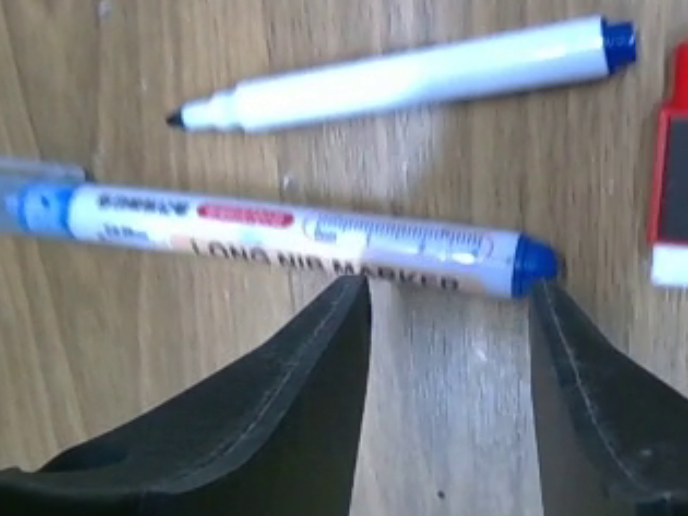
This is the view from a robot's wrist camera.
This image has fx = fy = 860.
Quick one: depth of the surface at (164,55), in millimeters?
roughly 168 millimeters
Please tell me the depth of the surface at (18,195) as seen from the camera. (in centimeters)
roughly 17.7 centimeters
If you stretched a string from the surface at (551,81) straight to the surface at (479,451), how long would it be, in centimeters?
roughly 7.7 centimeters
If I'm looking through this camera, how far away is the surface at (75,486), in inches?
roughly 2.6 inches
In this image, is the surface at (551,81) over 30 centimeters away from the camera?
nope
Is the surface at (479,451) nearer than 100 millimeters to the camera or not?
nope
